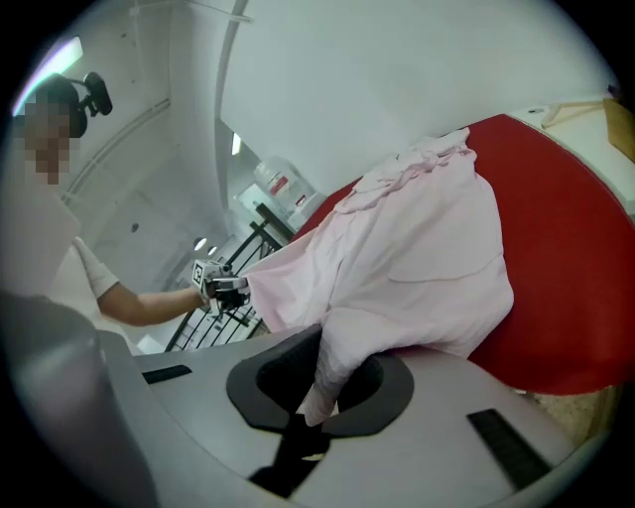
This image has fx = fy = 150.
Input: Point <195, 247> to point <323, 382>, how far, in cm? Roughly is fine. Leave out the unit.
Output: 588
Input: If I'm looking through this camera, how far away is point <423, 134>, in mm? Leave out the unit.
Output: 494
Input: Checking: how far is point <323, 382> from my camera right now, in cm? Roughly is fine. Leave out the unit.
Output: 9
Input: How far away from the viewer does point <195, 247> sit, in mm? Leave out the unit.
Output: 4139
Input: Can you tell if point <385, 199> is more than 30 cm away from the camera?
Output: yes
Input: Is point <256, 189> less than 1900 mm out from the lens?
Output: no
